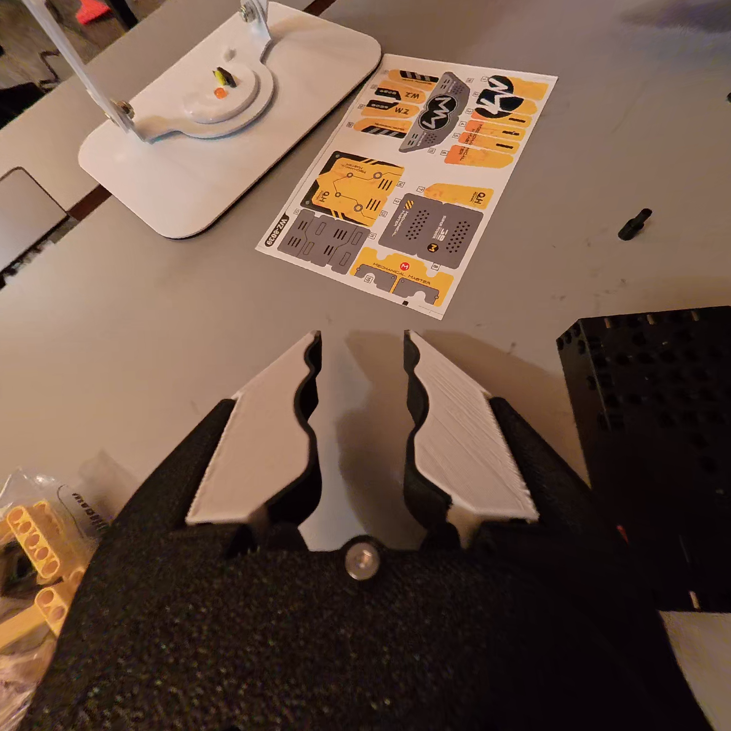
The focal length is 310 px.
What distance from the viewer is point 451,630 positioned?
0.044m

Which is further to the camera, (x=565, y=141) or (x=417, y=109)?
(x=417, y=109)

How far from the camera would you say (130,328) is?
0.644 ft

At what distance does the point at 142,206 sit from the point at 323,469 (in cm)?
23.1

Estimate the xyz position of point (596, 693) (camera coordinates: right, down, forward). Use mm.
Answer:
(30, 42, 39)

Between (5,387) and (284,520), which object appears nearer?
(284,520)

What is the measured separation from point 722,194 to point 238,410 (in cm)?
26.1

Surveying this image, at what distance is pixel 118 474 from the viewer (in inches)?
6.57

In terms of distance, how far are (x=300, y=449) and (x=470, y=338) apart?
0.382 feet

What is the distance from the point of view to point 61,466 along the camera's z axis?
17.3cm

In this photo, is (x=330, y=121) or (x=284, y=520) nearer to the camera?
(x=284, y=520)

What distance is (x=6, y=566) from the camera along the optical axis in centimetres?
12.7

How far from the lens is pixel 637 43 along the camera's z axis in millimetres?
204

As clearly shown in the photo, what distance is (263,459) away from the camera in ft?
0.243

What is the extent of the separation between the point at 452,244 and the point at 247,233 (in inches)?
5.28

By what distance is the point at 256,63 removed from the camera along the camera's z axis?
0.810 feet

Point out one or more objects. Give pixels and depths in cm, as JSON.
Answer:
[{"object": "lone black pin", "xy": [635, 224], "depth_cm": 15.6}, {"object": "black perforated block", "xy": [656, 427], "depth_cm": 11.5}]

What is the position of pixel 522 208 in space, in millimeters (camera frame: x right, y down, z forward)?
(93, -92, 180)
